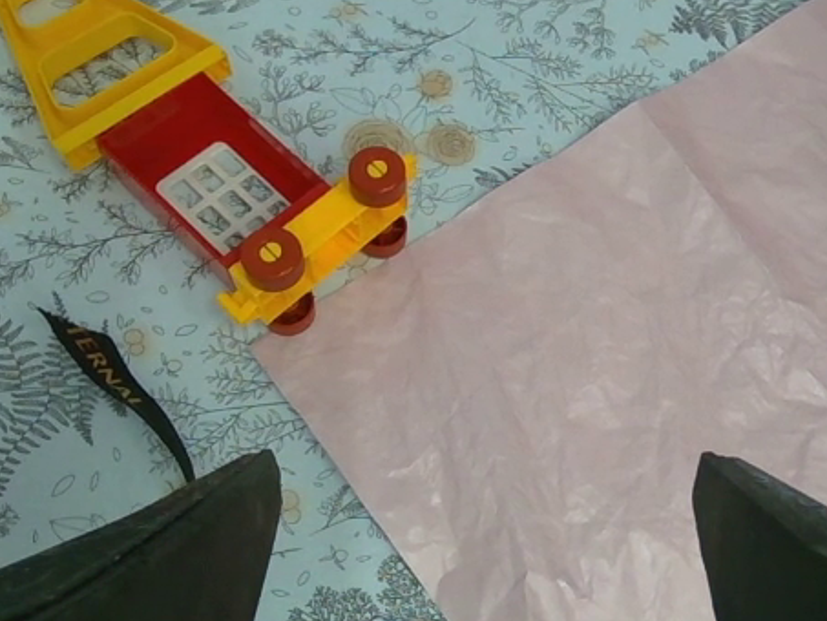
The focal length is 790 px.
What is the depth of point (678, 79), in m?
0.490
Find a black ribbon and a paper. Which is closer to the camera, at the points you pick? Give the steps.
Black ribbon: at (86, 344), depth ≈ 36.6 cm
Paper: at (818, 280), depth ≈ 46.6 cm
Depths: 36.6 < 46.6
Answer: black ribbon
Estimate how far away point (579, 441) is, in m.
0.410
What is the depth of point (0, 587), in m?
0.083
